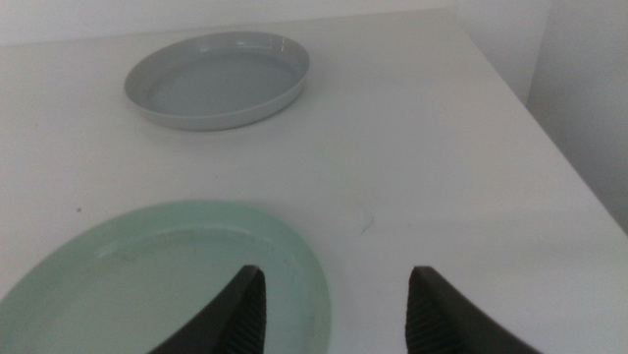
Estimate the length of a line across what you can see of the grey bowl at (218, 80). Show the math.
Real size ~ 18.4 cm
Opposite edges: (125, 93), (308, 69)
Apparent size = sqrt((308 - 125)**2 + (93 - 69)**2) = 185 px
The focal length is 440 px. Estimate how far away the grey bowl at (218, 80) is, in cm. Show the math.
Distance = focal length * real size / apparent size = 440 * 18.4 / 185 = 43.8 cm
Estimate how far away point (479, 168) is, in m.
0.34
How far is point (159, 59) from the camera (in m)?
0.50
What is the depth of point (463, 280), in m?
0.27
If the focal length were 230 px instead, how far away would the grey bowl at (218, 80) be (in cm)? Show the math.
Distance = focal length * real size / apparent size = 230 * 18.4 / 185 = 22.9 cm
